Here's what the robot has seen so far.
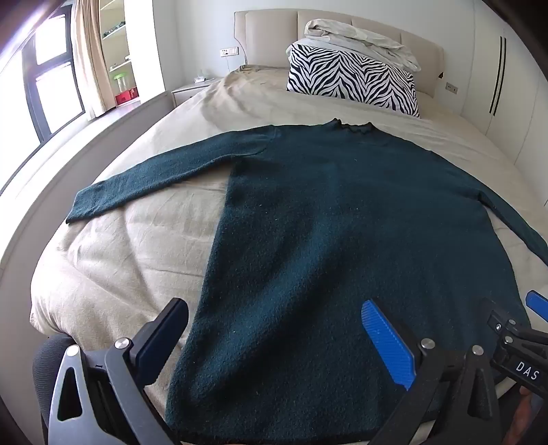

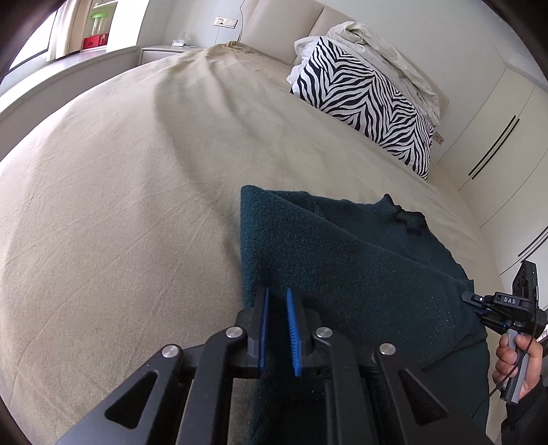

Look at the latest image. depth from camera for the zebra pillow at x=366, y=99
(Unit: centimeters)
Around 50.5 centimeters.

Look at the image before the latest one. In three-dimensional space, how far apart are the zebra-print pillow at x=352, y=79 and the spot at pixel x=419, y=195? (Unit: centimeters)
It comes to 68.7 centimeters.

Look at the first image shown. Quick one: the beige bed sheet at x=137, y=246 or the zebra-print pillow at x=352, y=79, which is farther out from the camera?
The zebra-print pillow is the more distant one.

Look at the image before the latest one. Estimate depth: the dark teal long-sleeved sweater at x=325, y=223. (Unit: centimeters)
That's 23.9 centimeters.

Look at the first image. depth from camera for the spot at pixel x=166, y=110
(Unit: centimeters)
Looks like 141.5 centimeters.

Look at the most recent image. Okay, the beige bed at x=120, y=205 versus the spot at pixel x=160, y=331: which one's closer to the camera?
Looks like the spot at pixel x=160, y=331.

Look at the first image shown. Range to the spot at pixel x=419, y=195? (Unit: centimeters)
Around 27.7 centimeters.

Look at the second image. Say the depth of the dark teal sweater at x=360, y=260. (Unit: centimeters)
Roughly 16.3 centimeters from the viewpoint.

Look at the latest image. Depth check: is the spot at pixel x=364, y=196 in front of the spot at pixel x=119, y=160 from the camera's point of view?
No

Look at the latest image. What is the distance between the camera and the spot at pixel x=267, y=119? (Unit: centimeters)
Roughly 29.5 centimeters from the viewpoint.

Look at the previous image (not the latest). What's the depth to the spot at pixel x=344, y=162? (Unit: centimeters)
Depth: 32.3 centimeters.

